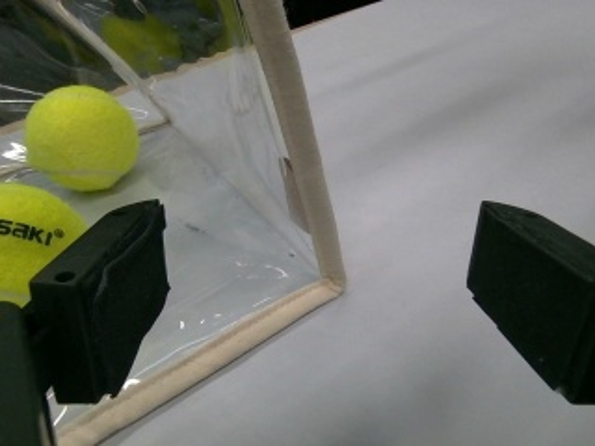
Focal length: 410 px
Distance of pixel (350,354) from the lens? Measure in cm. Answer: Approximately 15.6 cm.
Distance of pixel (575,155) from the lens? Measure in cm. Answer: Approximately 24.2 cm.
Distance of pixel (255,209) from the lens? Measure in cm. Answer: Approximately 23.6 cm.
Distance of pixel (395,144) from the lens? Measure in cm. Answer: Approximately 27.6 cm.
